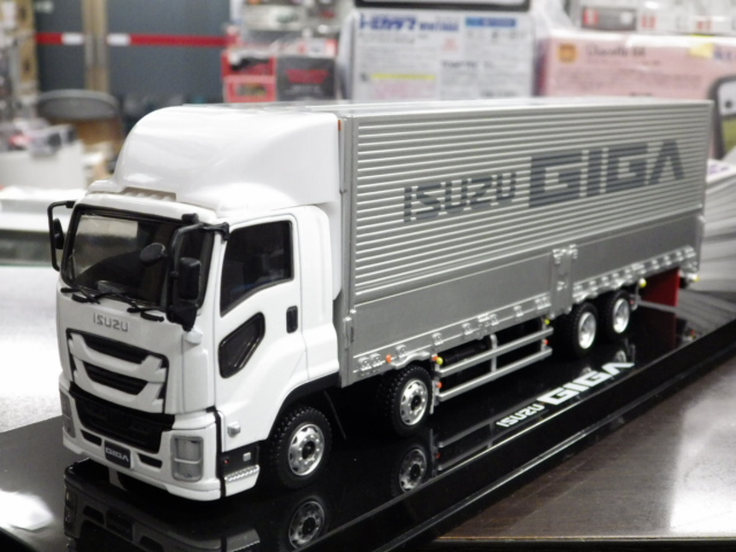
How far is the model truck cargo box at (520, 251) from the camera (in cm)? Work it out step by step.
Opposite edges: (342, 249), (700, 249)
Physical size ≈ 12.2 cm
Size in pixels = 700 - 342 = 358 px
Focal length ≈ 1060 px
Distance from the camera = focal length · physical size / size in pixels = 1060 · 12.2 / 358 = 36.1 cm
